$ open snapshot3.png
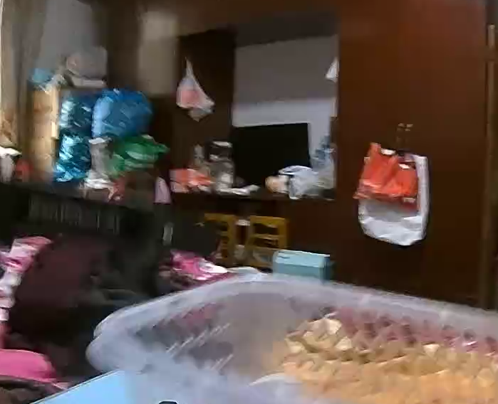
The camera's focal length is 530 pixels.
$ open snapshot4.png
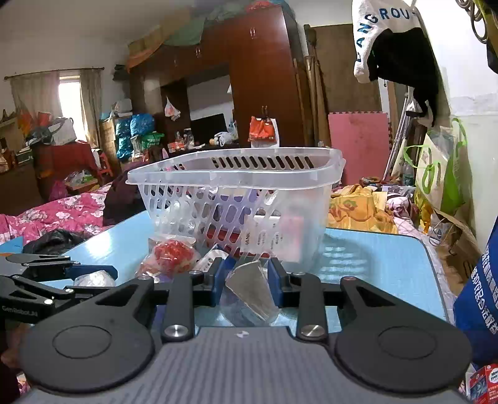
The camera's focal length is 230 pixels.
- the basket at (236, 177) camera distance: 0.21 metres
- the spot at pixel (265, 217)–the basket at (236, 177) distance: 0.05 metres
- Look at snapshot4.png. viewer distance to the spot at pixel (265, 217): 0.23 metres
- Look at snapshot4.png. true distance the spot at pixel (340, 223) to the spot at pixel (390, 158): 1.20 metres
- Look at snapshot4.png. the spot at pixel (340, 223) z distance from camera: 0.83 metres
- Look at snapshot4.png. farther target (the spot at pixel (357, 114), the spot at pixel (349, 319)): the spot at pixel (357, 114)
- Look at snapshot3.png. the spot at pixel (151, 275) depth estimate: 1.32 metres
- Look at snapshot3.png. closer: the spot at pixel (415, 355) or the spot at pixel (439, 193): the spot at pixel (415, 355)
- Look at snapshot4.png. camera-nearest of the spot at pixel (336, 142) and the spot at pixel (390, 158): the spot at pixel (390, 158)
